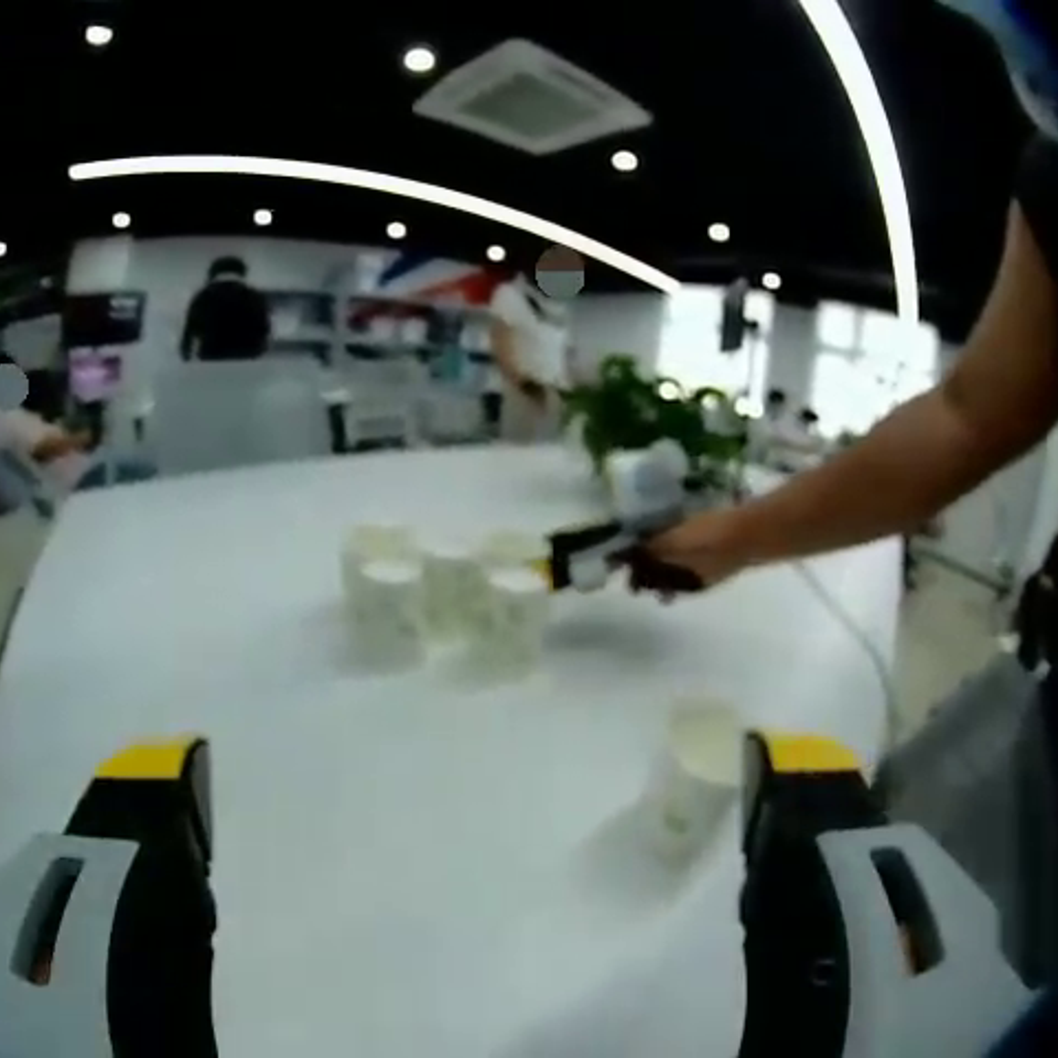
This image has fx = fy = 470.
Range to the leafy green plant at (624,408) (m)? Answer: 0.804 m.
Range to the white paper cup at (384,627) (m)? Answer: 0.378 m.
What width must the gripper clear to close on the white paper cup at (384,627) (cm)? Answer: Close to 6.1 cm.
